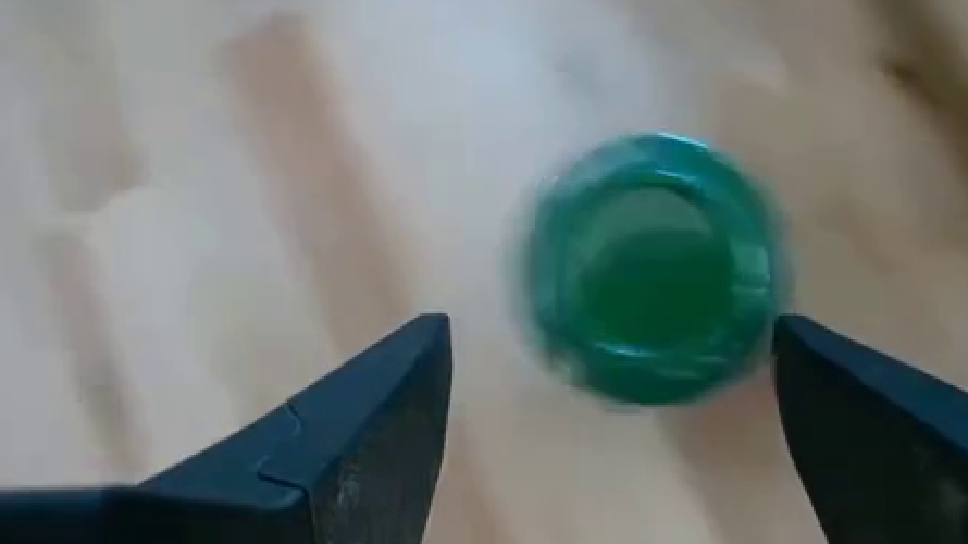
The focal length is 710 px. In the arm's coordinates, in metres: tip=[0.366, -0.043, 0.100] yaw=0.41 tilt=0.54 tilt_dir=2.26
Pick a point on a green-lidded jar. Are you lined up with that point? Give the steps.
Green-lidded jar: pixel (668, 251)
Going straight down, the gripper lands at: (620, 342)
Offset right in the picture ~ 0.009 m
Offset up in the picture ~ 0.016 m
Picture right, in the arm's axes = (cos(yaw), sin(yaw)) = (cos(0.41), sin(0.41)) = (0.917, 0.399)
Picture up, in the arm's axes = (-sin(yaw), cos(yaw)) = (-0.399, 0.917)
Move = offset right * picture right + offset up * picture up = 0.009 * (0.917, 0.399) + 0.016 * (-0.399, 0.917) = (0.002, 0.018) m
New position = tip + move = (0.366, -0.043) + (0.002, 0.018) = (0.368, -0.025) m
Distance to move = sqrt(0.002**2 + 0.018**2) = 0.018 m
Lined up (within 0.02 m)? 0.018 < 0.02, so yes
